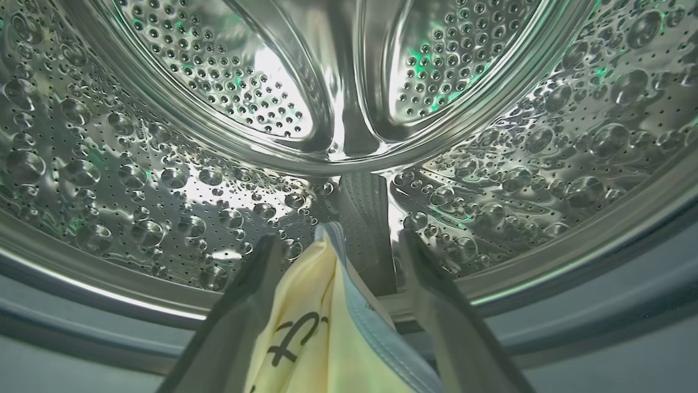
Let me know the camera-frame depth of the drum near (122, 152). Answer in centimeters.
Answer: approximately 28.0 cm
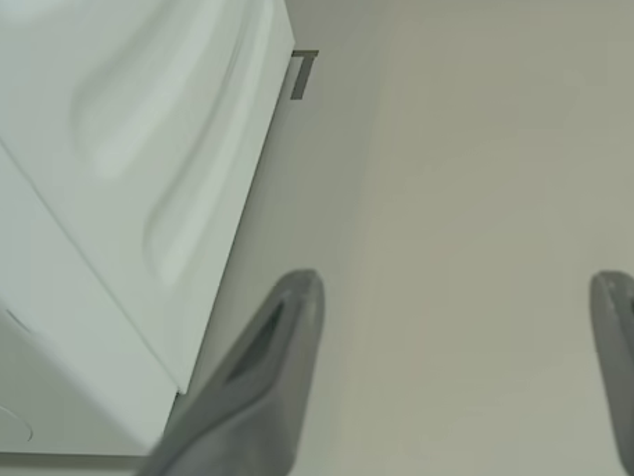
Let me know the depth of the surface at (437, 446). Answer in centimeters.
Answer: approximately 43.5 cm
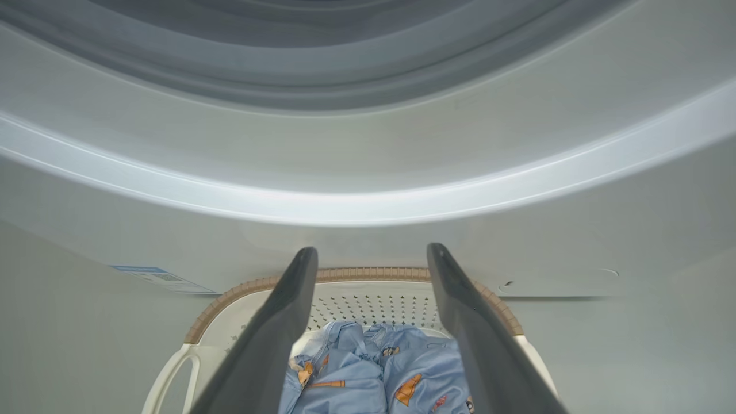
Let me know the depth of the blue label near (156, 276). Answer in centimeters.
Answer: approximately 32.0 cm
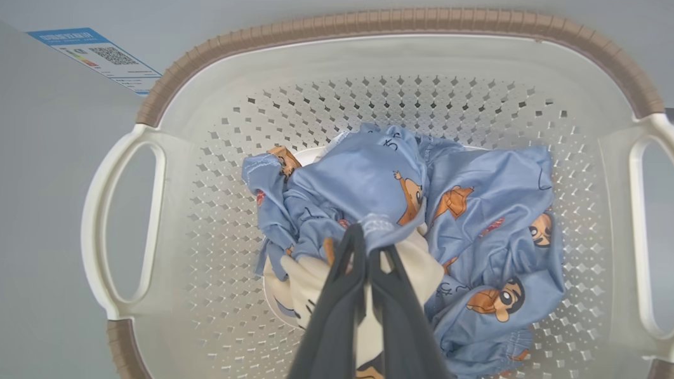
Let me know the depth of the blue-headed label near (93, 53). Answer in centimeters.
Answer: approximately 26.3 cm
